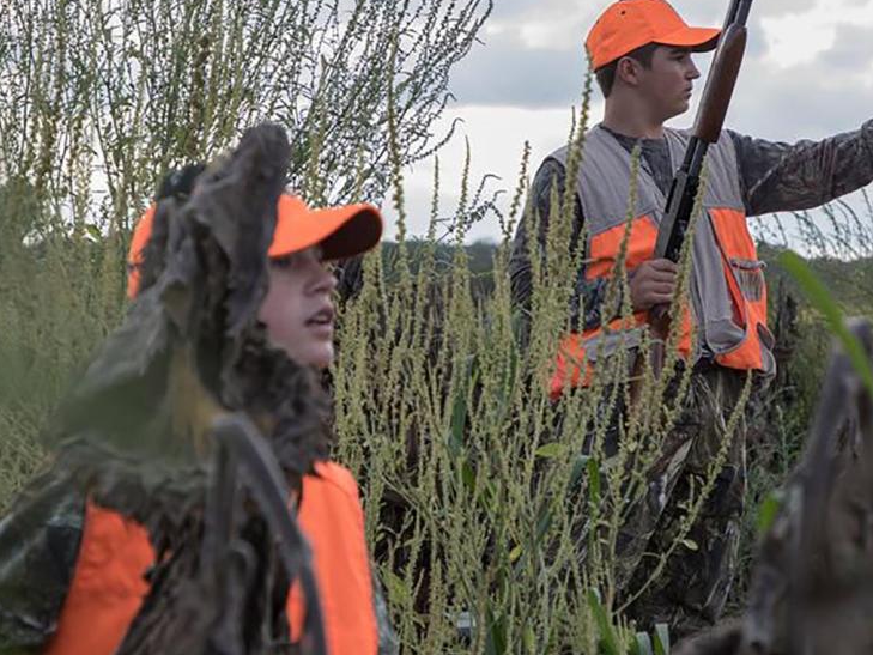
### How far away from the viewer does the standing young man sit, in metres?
4.43

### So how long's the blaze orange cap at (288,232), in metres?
0.28

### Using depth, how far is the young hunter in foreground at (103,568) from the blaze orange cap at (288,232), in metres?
0.41

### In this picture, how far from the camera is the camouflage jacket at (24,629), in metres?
2.48

